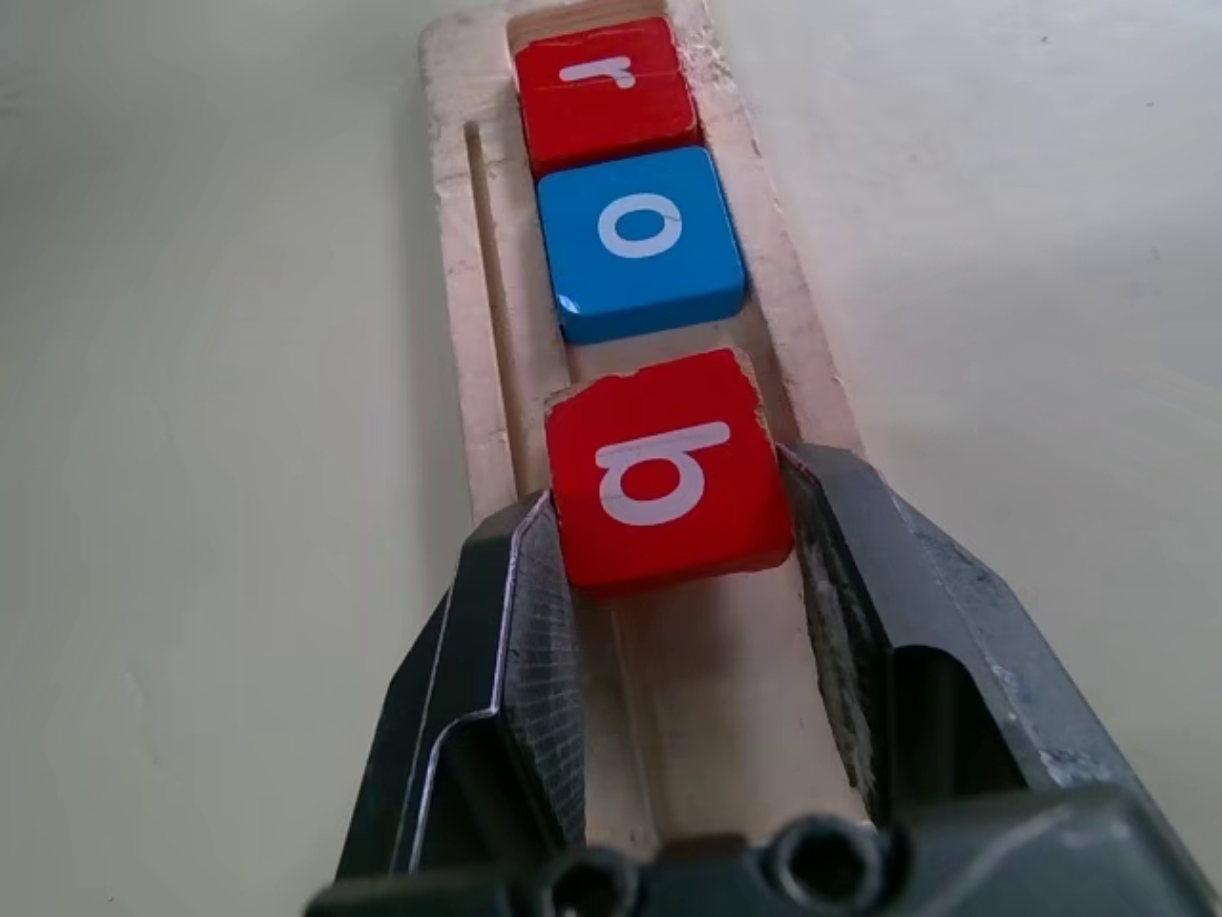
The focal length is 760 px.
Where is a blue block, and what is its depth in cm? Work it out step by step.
Pixel: (638, 230)
Edge pixels: (551, 261), (731, 228)
Span in pixels = sqrt((731 - 551)^2 + (261 - 228)^2) = 183 px
Real span: about 3.0 cm
Distance from the camera = focal length * real span / span in pixels = 760 * 3.0 / 183 = 12.5 cm
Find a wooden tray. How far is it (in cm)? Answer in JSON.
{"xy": [711, 736], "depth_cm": 10.5}
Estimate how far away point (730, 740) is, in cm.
10.4
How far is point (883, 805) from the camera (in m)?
0.07
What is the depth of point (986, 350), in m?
0.12
